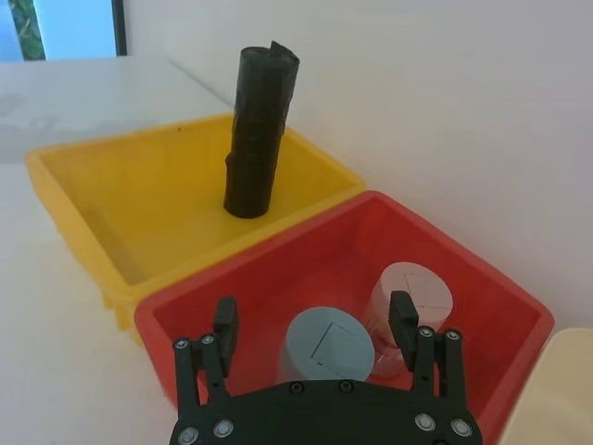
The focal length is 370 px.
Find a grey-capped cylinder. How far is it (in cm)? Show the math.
Pixel: (326, 345)
Endpoints: (283, 343), (372, 343)
Span in the image = 372 - 283 = 89 px
Physical span ~ 4.8 cm
Distance from the camera = focal length * physical span / span in the image = 370 * 4.8 / 89 = 20.0 cm
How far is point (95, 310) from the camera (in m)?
0.273
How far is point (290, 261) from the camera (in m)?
0.288
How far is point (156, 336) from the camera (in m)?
0.195
